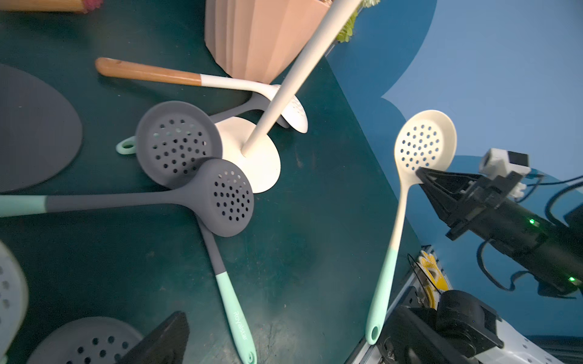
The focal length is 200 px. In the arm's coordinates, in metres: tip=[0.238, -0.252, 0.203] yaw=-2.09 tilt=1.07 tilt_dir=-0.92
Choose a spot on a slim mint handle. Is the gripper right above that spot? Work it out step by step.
Slim mint handle: pixel (237, 322)
Going straight down, the gripper lands at: (191, 310)
Offset right in the picture ≈ 0.053 m
Offset up in the picture ≈ -0.012 m
Picture right, in the arm's axes = (cos(yaw), sin(yaw)) = (cos(-2.09), sin(-2.09)) = (-0.496, -0.868)
Picture up, in the arm's axes = (-sin(yaw), cos(yaw)) = (0.868, -0.496)
Move = offset right × picture right + offset up × picture up = 0.053 × (-0.496, -0.868) + (-0.012) × (0.868, -0.496) = (-0.037, -0.040) m
Goal = tip + move = (0.238, -0.252) + (-0.037, -0.040) = (0.201, -0.292) m
Length of the move = √((-0.037)² + (-0.040)²) = 0.054 m
Lined up (within 0.02 m)? 0.054 ≥ 0.02, so no
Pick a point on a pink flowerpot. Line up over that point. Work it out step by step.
Pink flowerpot: pixel (258, 33)
Going straight down, the gripper lands at: (191, 310)
Offset right in the picture ≈ 0.001 m
Offset up in the picture ≈ 0.355 m
Picture right, in the arm's axes = (cos(yaw), sin(yaw)) = (cos(-2.09), sin(-2.09)) = (-0.496, -0.868)
Picture up, in the arm's axes = (-sin(yaw), cos(yaw)) = (0.868, -0.496)
Move = offset right × picture right + offset up × picture up = 0.001 × (-0.496, -0.868) + 0.355 × (0.868, -0.496) = (0.308, -0.177) m
Goal = tip + move = (0.238, -0.252) + (0.308, -0.177) = (0.546, -0.429) m
Length of the move = √(0.308² + (-0.177)²) = 0.355 m
Lined up to begin with (within 0.02 m)? 0.355 ≥ 0.02, so no
